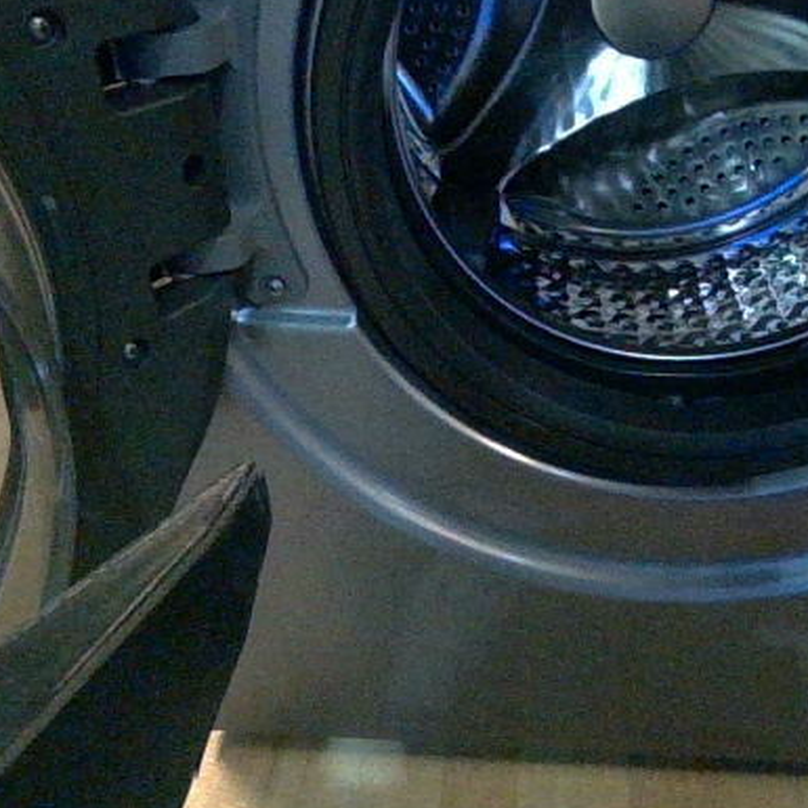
Tell me whether the washing machine at x=485, y=540 is left or right of the end effector.
[a] right
[b] left
b

Homework: in the wrist camera image, how far above or below the gripper axis is the washing machine at x=485, y=540?
[a] 26.2cm up
[b] 26.2cm down
b

Camera-to-washing machine at x=485, y=540 range?
[a] 73.0cm
[b] 46.4cm
b

